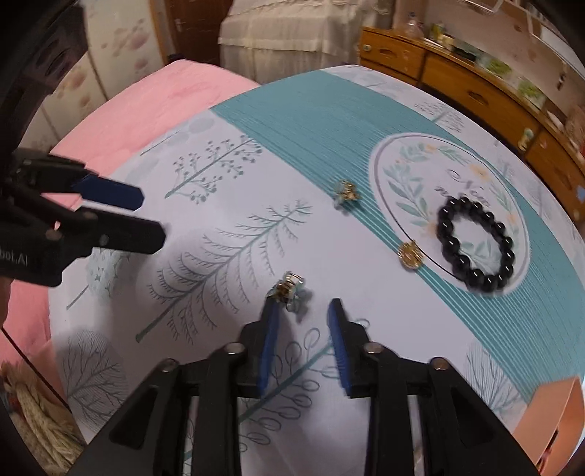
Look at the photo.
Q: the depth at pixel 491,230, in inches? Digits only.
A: 6
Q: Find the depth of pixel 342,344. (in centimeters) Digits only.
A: 8
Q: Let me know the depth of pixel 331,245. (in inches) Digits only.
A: 6
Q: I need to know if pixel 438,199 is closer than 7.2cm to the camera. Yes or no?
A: No.
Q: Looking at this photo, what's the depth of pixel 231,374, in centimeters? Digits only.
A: 6
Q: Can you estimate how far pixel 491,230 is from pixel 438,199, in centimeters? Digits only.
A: 6
